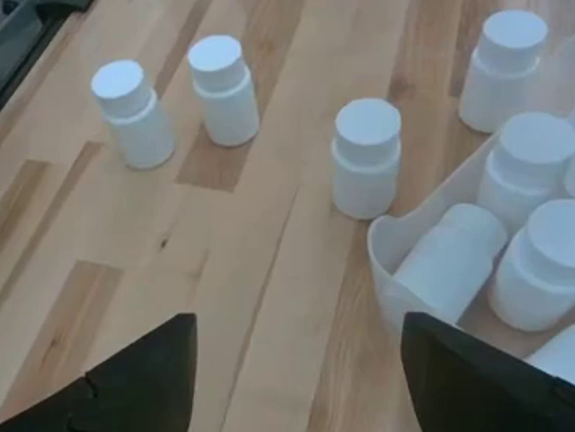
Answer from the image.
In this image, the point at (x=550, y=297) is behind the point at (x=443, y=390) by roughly 15 cm.
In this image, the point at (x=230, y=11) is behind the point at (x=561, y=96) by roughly 10 cm.
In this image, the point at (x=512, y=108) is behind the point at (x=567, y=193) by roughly 8 cm.
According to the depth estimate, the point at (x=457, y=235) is 28 cm from the camera.
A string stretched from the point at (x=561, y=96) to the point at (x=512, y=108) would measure 6 cm.
